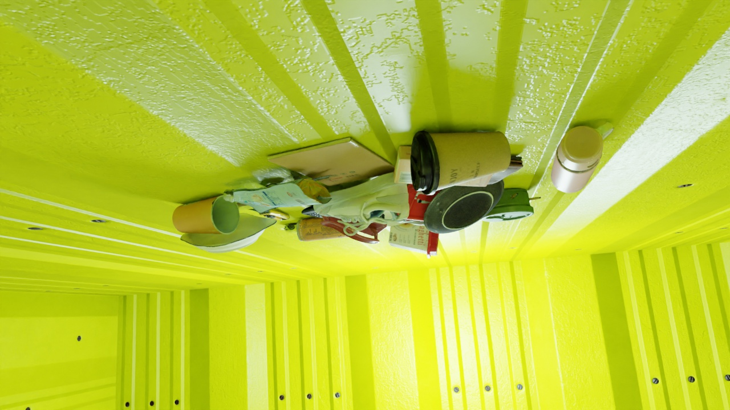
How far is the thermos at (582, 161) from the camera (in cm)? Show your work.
Edges: (598, 122), (567, 193)
Real span across the view ≈ 12.5 cm
Span in pixels = √((598 − 567)² + (193 − 122)²) = 77 px
Focal length ≈ 520 px
Depth = focal length × real span / span in pixels = 520 × 12.5 / 77 = 84.4 cm
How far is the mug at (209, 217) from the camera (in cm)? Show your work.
Edges: (172, 214), (239, 214)
Real span across the view ≈ 13.6 cm
Span in pixels = 239 − 172 = 67 px
Depth = focal length × real span / span in pixels = 520 × 13.6 / 67 = 105.6 cm
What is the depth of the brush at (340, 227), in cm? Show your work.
Edges: (321, 218), (386, 226)
Real span across the view ≈ 14.1 cm
Span in pixels = √((386 − 321)² + (226 − 218)²) = 65 px
Depth = focal length × real span / span in pixels = 520 × 14.1 / 65 = 112.8 cm
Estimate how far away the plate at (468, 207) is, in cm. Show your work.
Edges: (425, 226), (503, 181)
Real span across the view ≈ 18.0 cm
Span in pixels = √((503 − 425)² + (226 − 181)²) = 90 px
Depth = focal length × real span / span in pixels = 520 × 18.0 / 90 = 104.0 cm
